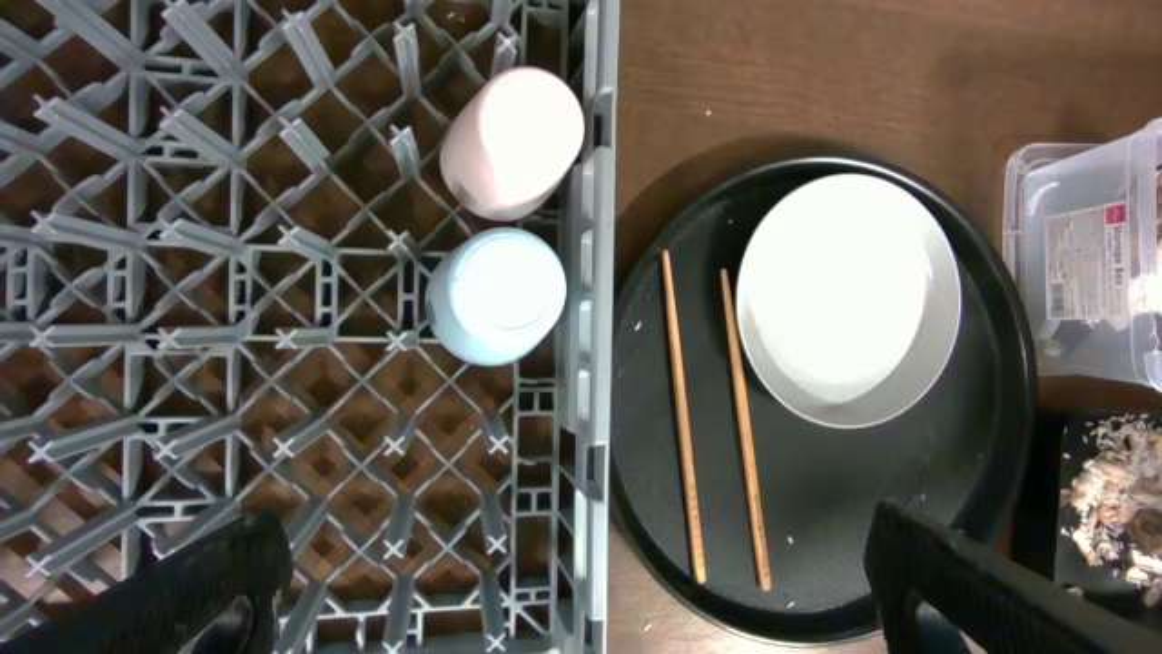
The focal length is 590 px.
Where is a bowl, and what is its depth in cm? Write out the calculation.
Position in the image: (848, 275)
Edge pixels: (847, 175), (847, 427)
Span in pixels = 427 - 175 = 252 px
Physical span ~ 18.9 cm
Distance from the camera = focal length * physical span / span in pixels = 590 * 18.9 / 252 = 44.2 cm
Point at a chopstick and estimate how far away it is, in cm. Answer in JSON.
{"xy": [667, 269], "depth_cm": 41.8}
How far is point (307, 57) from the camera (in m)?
0.326
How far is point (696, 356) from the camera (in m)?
0.428
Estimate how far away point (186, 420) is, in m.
0.351
